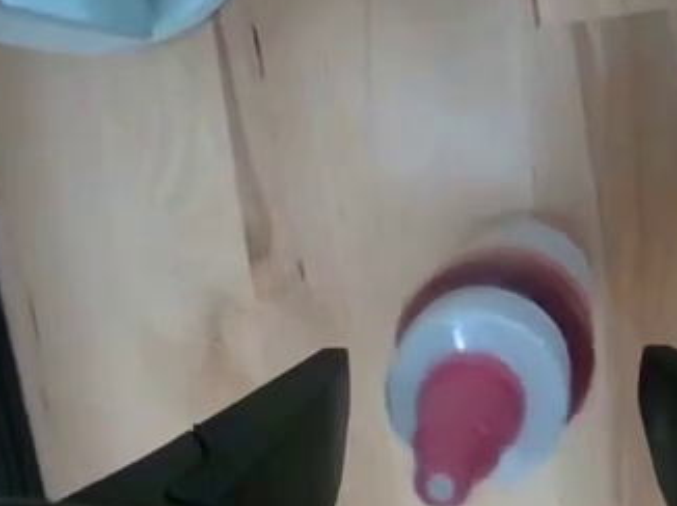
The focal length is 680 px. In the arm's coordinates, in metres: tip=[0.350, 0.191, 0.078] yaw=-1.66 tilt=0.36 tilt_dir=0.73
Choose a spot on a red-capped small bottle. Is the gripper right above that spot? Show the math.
Red-capped small bottle: pixel (486, 372)
Spot straight below the gripper: (501, 381)
Error right in the picture ≈ 0.001 m
Error up in the picture ≈ 0.005 m
Picture right, in the arm's axes = (cos(yaw), sin(yaw)) = (cos(-1.66), sin(-1.66)) = (-0.089, -0.996)
Picture up, in the arm's axes = (-sin(yaw), cos(yaw)) = (0.996, -0.089)
Move = error right × picture right + error up × picture up = 0.001 × (-0.089, -0.996) + 0.005 × (0.996, -0.089) = (0.005, -0.001) m
Target = tip + move = (0.350, 0.191) + (0.005, -0.001) = (0.355, 0.190) m
Distance to move = √(0.005² + (-0.001)²) = 0.005 m
Lined up (within 0.02 m)? 0.005 < 0.02, so yes
